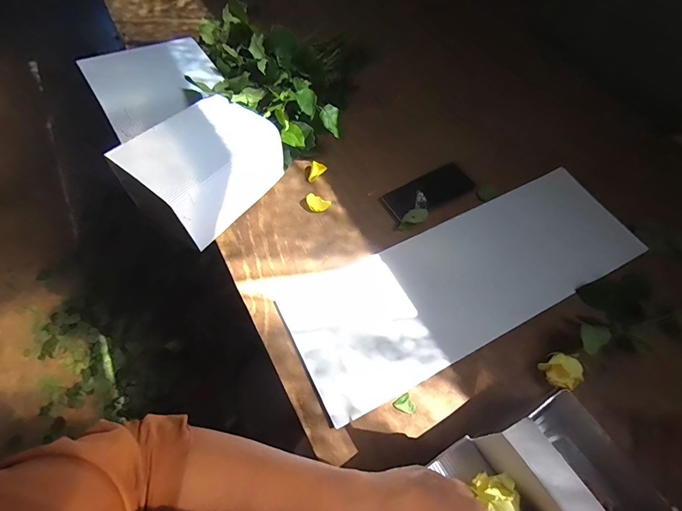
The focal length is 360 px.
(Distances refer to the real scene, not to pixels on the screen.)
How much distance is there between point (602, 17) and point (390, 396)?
36.83 inches

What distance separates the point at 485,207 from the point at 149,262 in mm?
1482

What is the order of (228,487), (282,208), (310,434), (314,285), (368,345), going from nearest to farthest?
(228,487), (310,434), (368,345), (314,285), (282,208)

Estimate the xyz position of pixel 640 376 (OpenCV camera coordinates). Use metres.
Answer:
(0.426, 0.172, 0.494)

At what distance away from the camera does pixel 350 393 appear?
0.492 m

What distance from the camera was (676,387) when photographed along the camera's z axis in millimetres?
480

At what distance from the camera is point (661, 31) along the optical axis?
76.6 centimetres

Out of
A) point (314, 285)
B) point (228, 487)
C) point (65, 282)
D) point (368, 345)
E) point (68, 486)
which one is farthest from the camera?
point (65, 282)

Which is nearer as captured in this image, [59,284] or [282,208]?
[282,208]

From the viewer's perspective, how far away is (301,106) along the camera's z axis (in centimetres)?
60.5

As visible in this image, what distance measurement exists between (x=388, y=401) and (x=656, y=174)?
0.763 m

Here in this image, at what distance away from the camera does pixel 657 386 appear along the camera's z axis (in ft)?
1.587

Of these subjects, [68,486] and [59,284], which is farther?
[59,284]

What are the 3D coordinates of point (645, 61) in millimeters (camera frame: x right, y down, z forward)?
(680, -432, 795)

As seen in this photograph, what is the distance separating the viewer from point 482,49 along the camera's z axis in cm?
85.7

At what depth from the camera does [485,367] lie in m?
0.501

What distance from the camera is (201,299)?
1464mm

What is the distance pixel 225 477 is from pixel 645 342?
0.587 meters

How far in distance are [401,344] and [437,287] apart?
17.3 cm

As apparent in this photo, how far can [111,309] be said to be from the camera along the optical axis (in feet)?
4.906

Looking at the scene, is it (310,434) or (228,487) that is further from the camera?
(310,434)

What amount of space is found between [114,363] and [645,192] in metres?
1.752

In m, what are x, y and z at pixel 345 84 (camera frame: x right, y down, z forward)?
(0.011, -0.373, 0.791)
